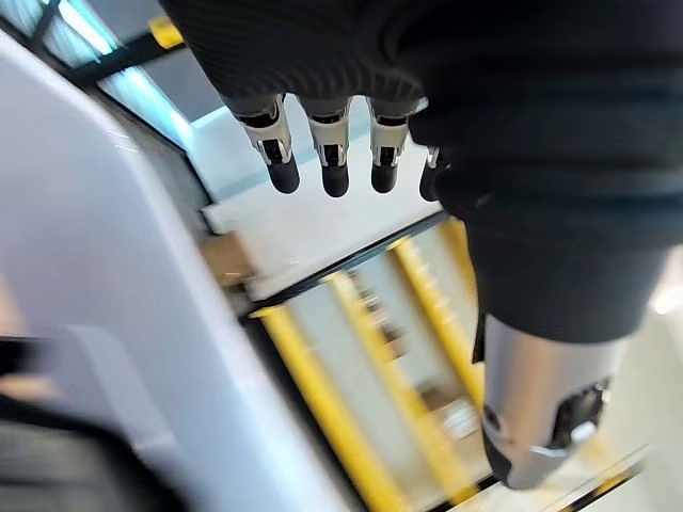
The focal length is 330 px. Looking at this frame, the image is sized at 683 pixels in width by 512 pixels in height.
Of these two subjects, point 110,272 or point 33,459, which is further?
point 110,272

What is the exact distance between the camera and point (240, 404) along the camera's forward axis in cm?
22.7

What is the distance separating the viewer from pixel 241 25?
0.266 feet

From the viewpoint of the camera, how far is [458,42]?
0.061 metres

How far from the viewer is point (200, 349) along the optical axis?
23.4cm

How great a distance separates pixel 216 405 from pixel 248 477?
0.050 meters

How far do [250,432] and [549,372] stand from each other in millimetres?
196

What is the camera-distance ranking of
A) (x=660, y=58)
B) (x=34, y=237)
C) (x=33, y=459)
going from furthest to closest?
(x=34, y=237)
(x=33, y=459)
(x=660, y=58)

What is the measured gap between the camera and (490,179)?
0.071 metres

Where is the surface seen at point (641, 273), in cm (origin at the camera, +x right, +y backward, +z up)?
(6.0, -6.8, 0.1)

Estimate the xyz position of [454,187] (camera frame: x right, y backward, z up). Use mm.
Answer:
(25, -78, 21)

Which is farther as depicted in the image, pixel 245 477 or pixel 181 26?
pixel 245 477

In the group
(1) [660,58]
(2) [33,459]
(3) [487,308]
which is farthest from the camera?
(2) [33,459]

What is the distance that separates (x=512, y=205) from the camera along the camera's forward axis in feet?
0.230

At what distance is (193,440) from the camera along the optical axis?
0.229 m

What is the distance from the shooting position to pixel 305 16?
7.5 centimetres

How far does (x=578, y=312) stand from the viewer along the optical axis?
0.076m

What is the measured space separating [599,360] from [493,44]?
0.247ft

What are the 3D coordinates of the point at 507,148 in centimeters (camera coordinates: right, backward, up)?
(3.1, -6.5, 2.5)

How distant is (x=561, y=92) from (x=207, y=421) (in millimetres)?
251

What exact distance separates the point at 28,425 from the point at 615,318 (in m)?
0.301

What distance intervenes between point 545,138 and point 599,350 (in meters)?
0.054
